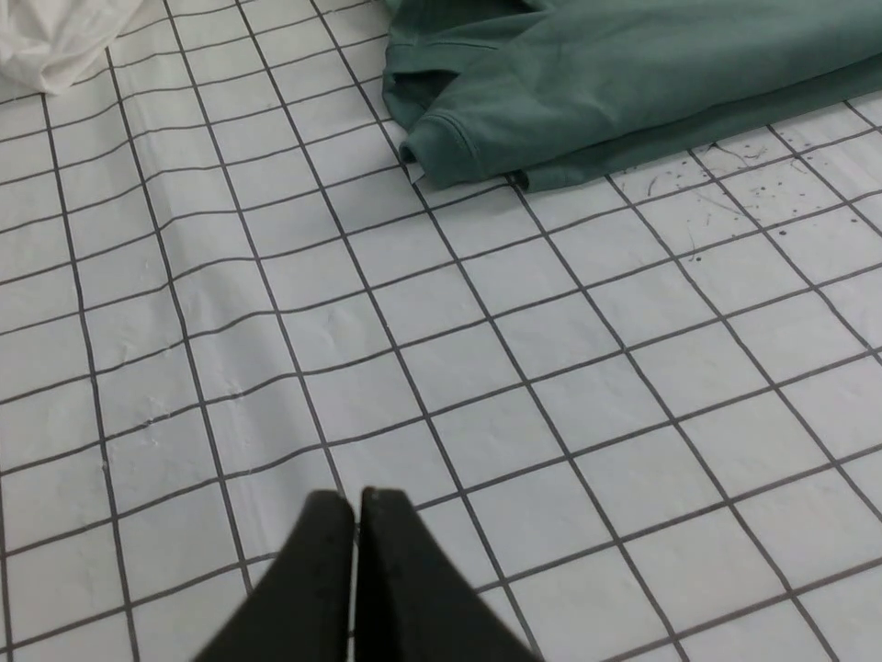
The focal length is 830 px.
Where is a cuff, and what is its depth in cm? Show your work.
Location: (437, 145)
Edge pixels: (413, 128), (475, 180)
Size in pixels = √((475 − 413)² + (180 − 128)²) = 81 px
Actual size ≈ 4.2 cm
Depth = focal length × actual size / size in pixels = 830 × 4.2 / 81 = 43.0 cm
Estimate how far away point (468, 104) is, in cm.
43.5
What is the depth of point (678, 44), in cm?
44.1
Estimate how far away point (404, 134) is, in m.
0.478
